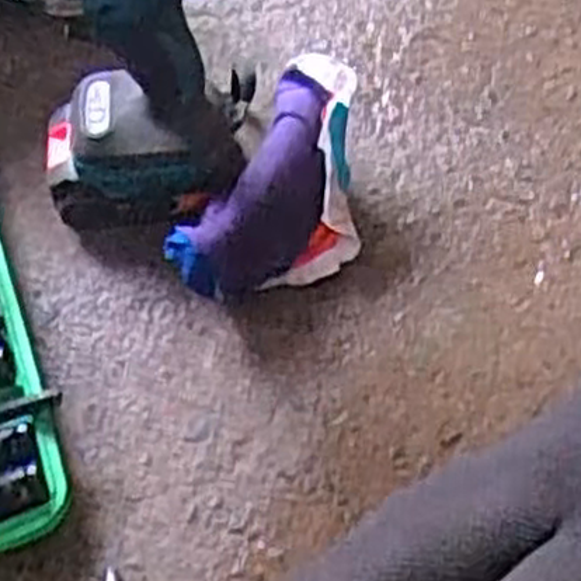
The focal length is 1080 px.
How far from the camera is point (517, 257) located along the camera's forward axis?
2.134 ft

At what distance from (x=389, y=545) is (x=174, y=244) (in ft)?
1.181

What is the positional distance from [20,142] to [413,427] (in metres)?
0.311

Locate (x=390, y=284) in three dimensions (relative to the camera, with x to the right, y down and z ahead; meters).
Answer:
(0.060, -0.004, 0.644)

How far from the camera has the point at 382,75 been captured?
0.716 meters

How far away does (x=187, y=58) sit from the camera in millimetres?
584

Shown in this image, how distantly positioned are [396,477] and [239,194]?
17.8 cm

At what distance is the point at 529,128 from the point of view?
0.692m

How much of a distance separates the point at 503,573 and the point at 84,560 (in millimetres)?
364

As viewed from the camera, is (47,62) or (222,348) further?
(47,62)

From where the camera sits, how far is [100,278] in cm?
65.6

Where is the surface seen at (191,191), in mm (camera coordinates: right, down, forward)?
(-59, -59, 638)

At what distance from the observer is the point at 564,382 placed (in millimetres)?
611

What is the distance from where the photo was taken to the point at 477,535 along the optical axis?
0.261 meters

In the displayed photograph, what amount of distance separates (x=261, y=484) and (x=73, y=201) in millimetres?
201

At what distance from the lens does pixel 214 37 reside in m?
0.743

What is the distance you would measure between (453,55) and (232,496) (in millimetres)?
332

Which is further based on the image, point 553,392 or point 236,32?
point 236,32

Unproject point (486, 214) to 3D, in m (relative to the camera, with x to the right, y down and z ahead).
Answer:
(0.120, -0.047, 0.663)

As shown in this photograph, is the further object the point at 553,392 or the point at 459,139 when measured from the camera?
the point at 459,139

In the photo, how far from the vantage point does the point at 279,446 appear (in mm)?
602
